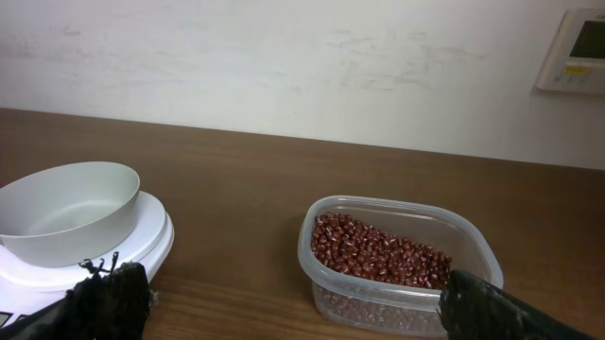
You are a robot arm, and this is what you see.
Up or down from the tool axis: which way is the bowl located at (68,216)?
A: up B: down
B
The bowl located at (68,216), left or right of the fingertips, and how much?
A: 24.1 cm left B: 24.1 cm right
A
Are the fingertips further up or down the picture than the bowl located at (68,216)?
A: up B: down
B
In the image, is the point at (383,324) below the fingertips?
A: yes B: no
A
